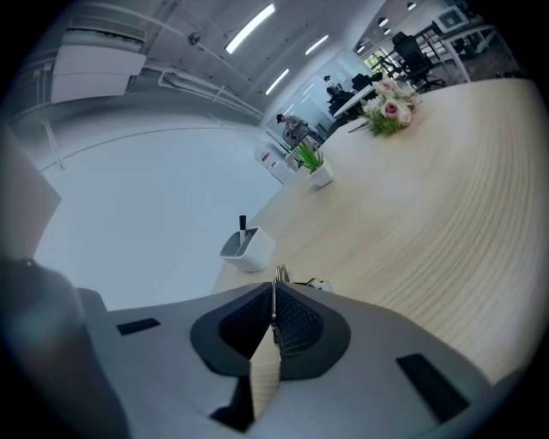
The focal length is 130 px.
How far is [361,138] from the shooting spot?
31.2 cm

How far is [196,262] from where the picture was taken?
679mm

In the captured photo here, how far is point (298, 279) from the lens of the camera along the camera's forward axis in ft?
0.596

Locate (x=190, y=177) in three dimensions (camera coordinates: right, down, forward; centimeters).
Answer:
(-75.8, -37.9, 103.3)

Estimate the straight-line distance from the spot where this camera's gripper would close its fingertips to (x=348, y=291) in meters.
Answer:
0.086

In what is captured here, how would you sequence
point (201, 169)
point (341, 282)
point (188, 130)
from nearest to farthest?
1. point (341, 282)
2. point (201, 169)
3. point (188, 130)

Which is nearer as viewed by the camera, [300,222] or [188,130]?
[300,222]

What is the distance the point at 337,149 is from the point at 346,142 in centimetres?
4.3

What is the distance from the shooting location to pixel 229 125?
275.4 centimetres

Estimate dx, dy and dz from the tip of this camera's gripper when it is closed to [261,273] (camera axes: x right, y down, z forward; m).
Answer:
(-0.023, 0.072, 0.178)

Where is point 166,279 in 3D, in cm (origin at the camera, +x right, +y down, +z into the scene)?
(-54.3, 31.0, 51.0)

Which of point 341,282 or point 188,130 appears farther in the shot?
point 188,130

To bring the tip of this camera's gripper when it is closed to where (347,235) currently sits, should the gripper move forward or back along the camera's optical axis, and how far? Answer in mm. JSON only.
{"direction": "forward", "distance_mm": 57}

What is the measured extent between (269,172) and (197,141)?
4.560ft

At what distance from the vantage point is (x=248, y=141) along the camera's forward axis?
2.869 m

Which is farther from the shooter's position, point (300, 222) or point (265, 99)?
point (265, 99)

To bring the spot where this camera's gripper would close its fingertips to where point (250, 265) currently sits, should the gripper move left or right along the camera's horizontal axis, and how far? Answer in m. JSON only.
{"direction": "left", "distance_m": 0.049}

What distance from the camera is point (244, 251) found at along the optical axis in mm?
325

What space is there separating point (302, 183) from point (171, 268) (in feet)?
2.531

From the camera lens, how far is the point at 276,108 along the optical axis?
3.842 meters

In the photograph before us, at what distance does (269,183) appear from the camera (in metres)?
2.135

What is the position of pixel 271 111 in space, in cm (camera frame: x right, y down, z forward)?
(-10.5, -388.1, 389.3)

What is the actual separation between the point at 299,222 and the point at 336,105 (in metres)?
4.263

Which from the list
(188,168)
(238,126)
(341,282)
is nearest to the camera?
(341,282)

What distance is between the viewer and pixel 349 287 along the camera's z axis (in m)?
0.115

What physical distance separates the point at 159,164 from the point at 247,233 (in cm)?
115.2

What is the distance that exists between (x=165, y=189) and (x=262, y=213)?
77.3cm
